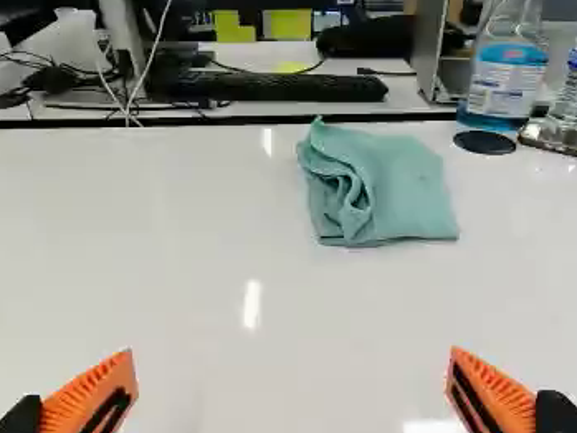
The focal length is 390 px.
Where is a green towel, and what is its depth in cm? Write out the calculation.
Position in the image: (374, 184)
Edge pixels: (307, 185), (444, 174)
Apparent size = √((444 − 307)² + (185 − 174)²) = 137 px
Physical size ≈ 16.2 cm
Distance from the camera = focal length × physical size ÷ apparent size = 390 × 16.2 ÷ 137 = 46.1 cm
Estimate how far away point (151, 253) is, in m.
0.388
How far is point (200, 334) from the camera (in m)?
0.307
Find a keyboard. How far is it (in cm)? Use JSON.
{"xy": [247, 85], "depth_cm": 71.8}
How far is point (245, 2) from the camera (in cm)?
68.9
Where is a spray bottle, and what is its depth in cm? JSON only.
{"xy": [510, 23], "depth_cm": 56.5}
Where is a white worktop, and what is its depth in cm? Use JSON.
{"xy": [156, 309], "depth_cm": 32.7}
